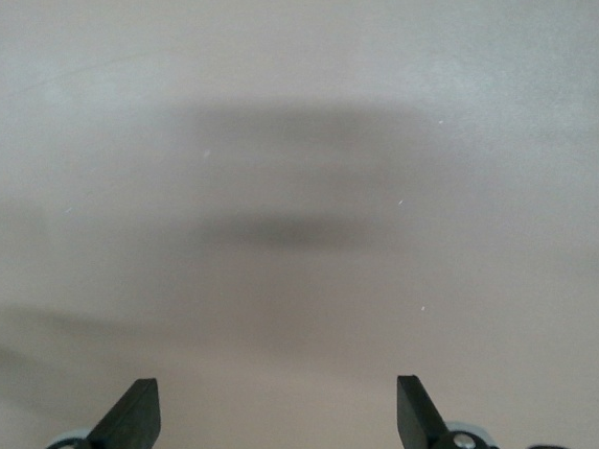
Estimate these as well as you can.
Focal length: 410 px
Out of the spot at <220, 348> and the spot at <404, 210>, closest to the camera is the spot at <404, 210>.
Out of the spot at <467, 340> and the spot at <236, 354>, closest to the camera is the spot at <467, 340>.
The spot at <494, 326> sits 38.3 centimeters from the camera.
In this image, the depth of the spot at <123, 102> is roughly 41.2 centimeters.
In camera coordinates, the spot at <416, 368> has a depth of 41.4 centimeters.
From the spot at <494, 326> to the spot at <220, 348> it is 29.7 centimeters.
